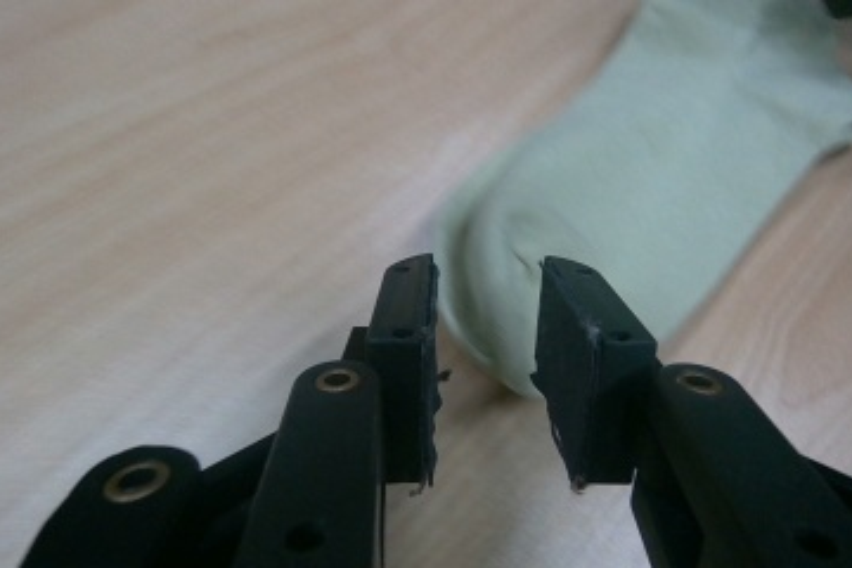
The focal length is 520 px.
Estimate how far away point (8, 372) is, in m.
0.135
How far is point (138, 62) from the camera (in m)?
0.188
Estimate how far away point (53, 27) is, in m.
0.194
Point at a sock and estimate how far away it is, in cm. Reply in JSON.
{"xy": [640, 188], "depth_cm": 16.5}
